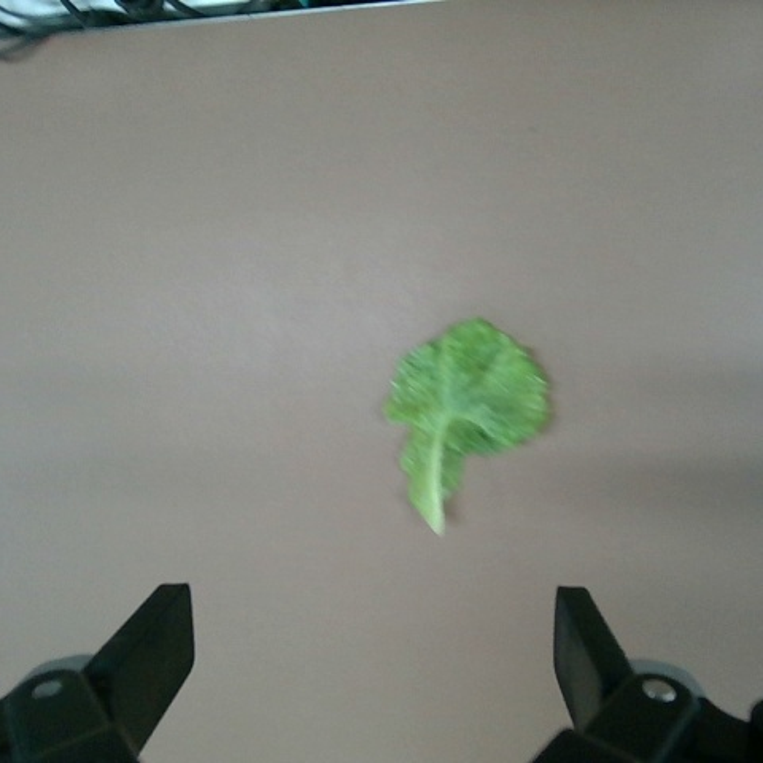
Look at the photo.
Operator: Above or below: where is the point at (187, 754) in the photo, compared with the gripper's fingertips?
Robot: below
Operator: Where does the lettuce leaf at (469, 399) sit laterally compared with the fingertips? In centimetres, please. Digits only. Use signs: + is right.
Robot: 5.6
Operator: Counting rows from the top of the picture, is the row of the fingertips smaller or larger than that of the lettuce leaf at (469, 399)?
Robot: larger
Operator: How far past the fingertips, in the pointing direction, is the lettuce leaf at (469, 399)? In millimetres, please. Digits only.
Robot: 335
